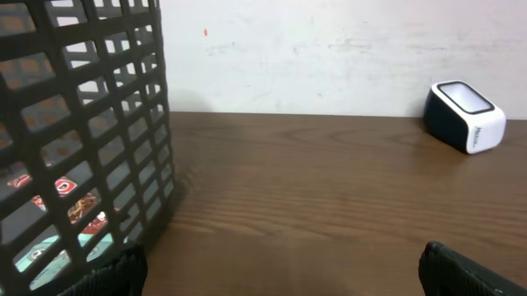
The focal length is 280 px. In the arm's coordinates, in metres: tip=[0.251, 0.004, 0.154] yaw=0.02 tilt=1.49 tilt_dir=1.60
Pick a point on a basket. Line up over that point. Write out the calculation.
Basket: pixel (86, 138)
Where the gripper would land: below the image
Offset right in the image ≈ -0.129 m
Offset up in the image ≈ 0.101 m
Image right, in the arm's axes = (cos(yaw), sin(yaw)) = (cos(0.02), sin(0.02)) = (1.000, 0.020)
Image up, in the arm's axes = (-sin(yaw), cos(yaw)) = (-0.020, 1.000)
Move = offset right × image right + offset up × image up = -0.129 × (1.000, 0.020) + 0.101 × (-0.020, 1.000) = (-0.131, 0.098) m
Goal = tip + move = (0.251, 0.004) + (-0.131, 0.098) = (0.120, 0.102) m
Length of the move = √((-0.131)² + 0.098²) = 0.164 m
Lined up already (within 0.02 m)? 0.164 ≥ 0.02, so no
